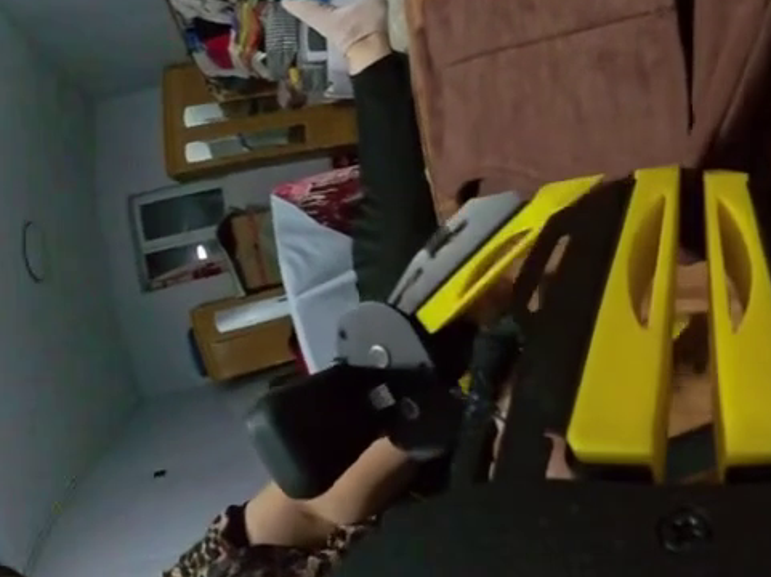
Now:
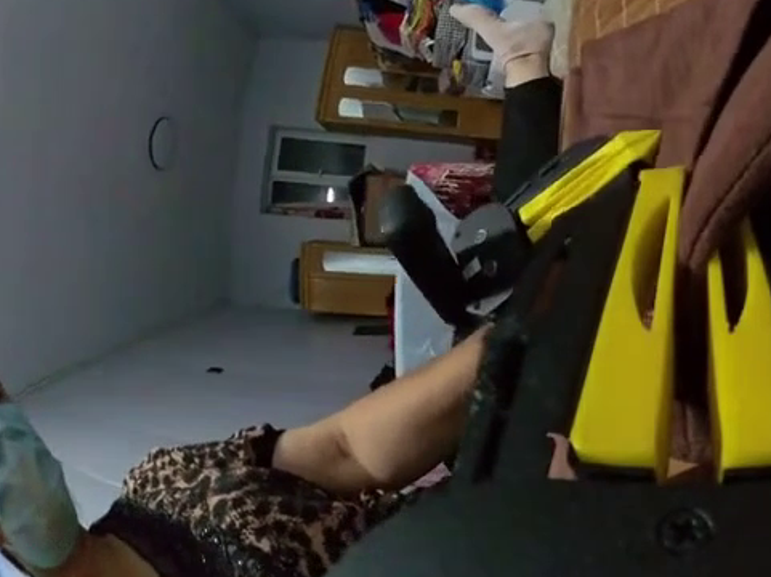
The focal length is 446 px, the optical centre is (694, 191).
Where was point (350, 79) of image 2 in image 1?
[190, 120]
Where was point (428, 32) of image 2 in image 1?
[258, 46]
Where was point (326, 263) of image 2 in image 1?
[219, 325]
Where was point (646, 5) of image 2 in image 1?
out of view
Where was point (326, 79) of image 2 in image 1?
[167, 128]
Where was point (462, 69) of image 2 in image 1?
[300, 77]
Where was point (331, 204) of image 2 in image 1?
[205, 261]
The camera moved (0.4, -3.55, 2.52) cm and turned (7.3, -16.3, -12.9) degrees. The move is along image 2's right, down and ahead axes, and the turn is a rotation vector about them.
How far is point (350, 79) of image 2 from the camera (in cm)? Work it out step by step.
In image 1: (190, 120)
Lens distortion: too large to triangulate
Estimated depth ≈ 420.0 cm
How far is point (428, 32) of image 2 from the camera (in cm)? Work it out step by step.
In image 1: (258, 46)
Lens distortion: too large to triangulate
Estimated depth ≈ 268.0 cm
